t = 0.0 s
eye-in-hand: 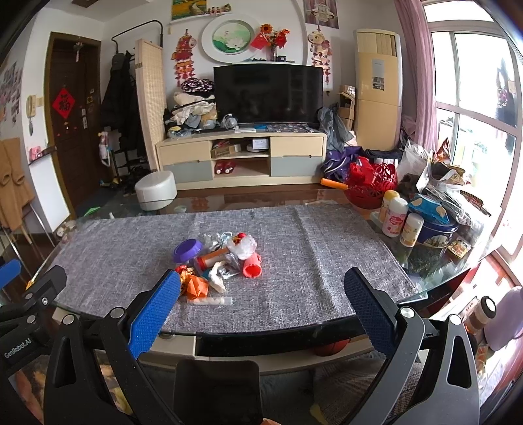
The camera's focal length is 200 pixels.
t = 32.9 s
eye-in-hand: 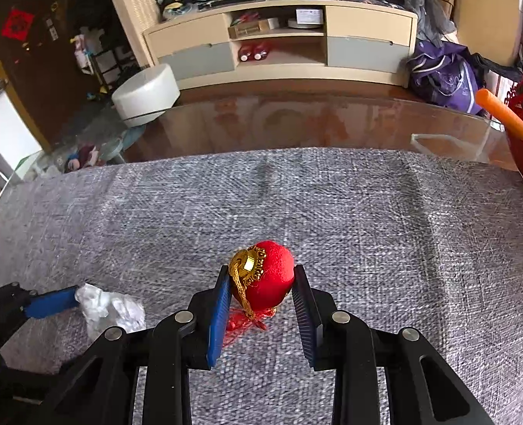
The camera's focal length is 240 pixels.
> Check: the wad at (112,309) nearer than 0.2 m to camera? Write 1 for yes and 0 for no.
1
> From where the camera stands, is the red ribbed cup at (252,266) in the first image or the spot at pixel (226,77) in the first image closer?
The red ribbed cup at (252,266) in the first image.
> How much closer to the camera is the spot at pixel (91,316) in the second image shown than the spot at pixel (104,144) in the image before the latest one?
1.544 m.
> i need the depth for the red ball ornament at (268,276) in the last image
0.103 m.
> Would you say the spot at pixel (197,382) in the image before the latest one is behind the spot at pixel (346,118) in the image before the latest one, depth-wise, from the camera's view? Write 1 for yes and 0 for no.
0
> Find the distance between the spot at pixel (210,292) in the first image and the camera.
0.359 m.
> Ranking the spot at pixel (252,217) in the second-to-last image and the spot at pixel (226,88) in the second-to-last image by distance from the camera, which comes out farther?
The spot at pixel (226,88) in the second-to-last image.
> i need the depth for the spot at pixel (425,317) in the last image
0.116 m.
